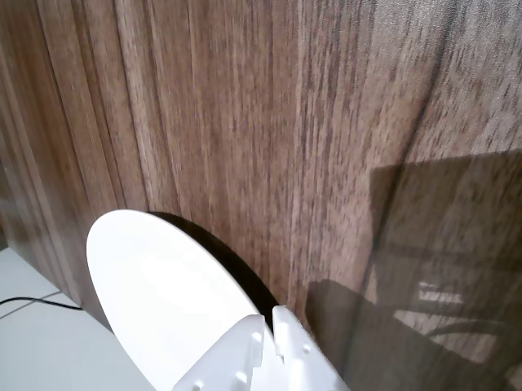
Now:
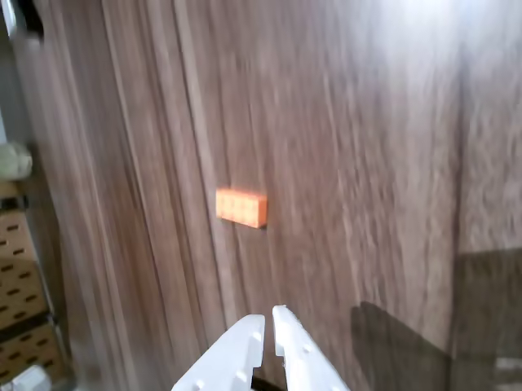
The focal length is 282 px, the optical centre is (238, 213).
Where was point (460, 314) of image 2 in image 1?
[436, 101]
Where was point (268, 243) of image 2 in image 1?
[189, 21]
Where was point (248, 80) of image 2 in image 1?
out of view
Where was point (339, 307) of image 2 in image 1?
[272, 114]
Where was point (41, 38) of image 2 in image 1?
out of view
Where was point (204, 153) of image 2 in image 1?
out of view
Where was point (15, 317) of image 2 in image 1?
out of view
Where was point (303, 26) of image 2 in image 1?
out of view
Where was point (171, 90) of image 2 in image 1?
out of view
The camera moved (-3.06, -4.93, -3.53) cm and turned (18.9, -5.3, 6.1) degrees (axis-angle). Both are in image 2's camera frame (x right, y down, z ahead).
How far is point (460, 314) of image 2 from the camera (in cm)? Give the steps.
Same point in image 1: (436, 101)
Lens distortion: small
With the camera's turn undone = (436, 101) rotated by (-18.9, 5.3, -6.1) degrees = (450, 175)
Parallax in y = 175 - 314 = -139 px
Pixels from centre = 175 - 213 = -38 px
Depth = (focal length × move down - pixels from centre × move ahead) / parallax = (282 × (-4.93) - (-38) × (-3.53)) / (-139) = (-1390.26 - 134.14) / (-139) = -1524.4 / (-139) = 11.0 cm
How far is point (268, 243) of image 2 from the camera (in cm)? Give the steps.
Same point in image 1: (189, 21)
Lens distortion: small
With the camera's turn undone = (189, 21) rotated by (-18.9, 5.3, -6.1) degrees = (208, 141)
Parallax in y = 141 - 243 = -102 px
Pixels from centre = 141 - 213 = -72 px
Depth = (focal length × move down - pixels from centre × move ahead) / parallax = (282 × (-4.93) - (-72) × (-3.53)) / (-102) = (-1390.26 - 254.16) / (-102) = -1644.42 / (-102) = 16.1 cm
